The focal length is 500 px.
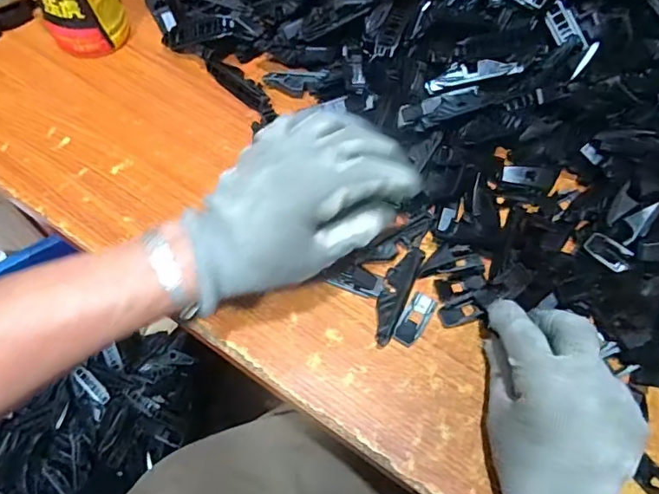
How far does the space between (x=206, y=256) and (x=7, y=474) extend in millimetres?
684

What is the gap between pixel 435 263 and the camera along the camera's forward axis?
1.262 feet

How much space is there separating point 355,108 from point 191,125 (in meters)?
0.148

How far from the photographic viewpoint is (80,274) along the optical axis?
276mm

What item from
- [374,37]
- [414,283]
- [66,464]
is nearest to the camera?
[414,283]

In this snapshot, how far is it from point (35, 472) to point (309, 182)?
2.322ft

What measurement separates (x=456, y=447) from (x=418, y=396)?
40 millimetres

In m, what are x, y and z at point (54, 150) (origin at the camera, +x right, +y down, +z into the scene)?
(-0.236, -0.083, 0.427)

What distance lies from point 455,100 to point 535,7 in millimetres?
120

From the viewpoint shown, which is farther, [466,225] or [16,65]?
[16,65]

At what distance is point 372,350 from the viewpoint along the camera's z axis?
36.2 cm

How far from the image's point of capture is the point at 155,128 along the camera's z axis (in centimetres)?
44.3

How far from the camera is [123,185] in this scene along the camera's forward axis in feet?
1.364

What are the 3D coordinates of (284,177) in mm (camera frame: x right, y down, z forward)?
(-26, -41, 292)

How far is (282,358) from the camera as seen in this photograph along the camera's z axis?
0.355 metres

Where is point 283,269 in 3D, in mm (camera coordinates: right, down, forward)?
(-28, 13, 304)

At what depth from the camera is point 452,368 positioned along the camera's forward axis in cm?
35.9

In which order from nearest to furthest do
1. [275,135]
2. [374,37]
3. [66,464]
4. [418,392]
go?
[275,135]
[418,392]
[374,37]
[66,464]

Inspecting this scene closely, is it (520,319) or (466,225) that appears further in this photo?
(466,225)

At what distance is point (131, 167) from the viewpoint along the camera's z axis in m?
0.425

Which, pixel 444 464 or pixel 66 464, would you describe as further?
pixel 66 464

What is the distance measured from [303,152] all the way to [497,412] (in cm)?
20.3

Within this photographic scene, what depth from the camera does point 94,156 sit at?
428 mm
